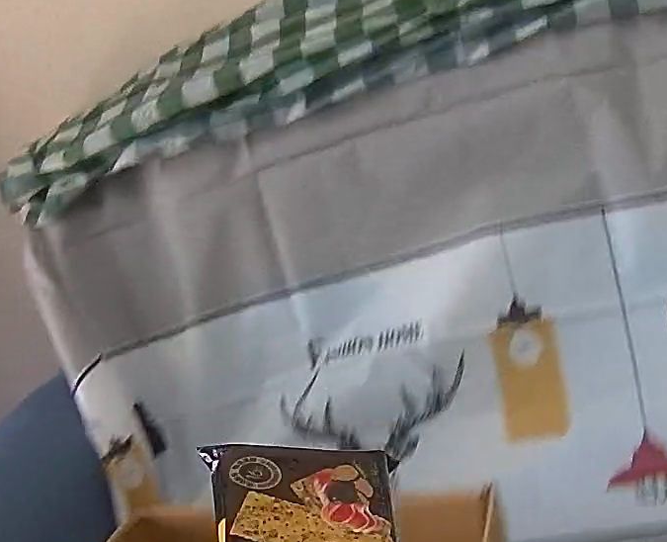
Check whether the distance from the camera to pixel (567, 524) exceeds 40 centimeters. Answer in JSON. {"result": true}
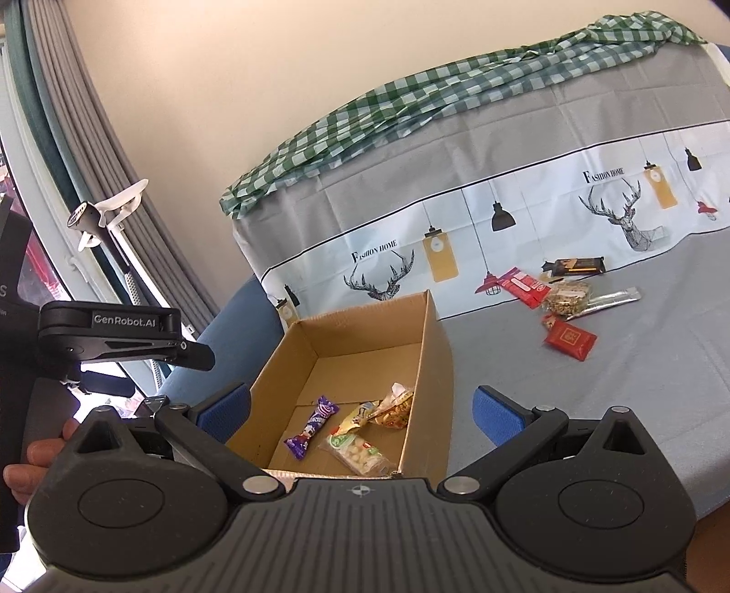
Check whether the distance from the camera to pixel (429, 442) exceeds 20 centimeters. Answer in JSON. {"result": true}
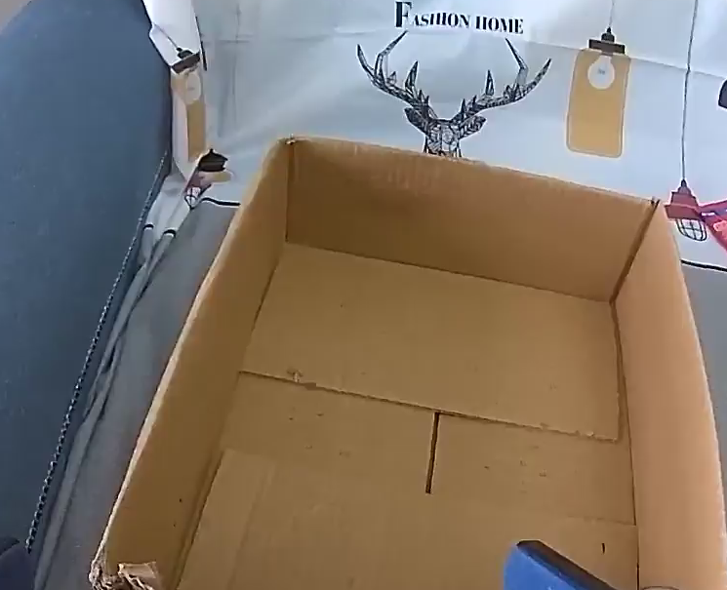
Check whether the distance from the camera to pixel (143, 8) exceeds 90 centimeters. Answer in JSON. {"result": false}
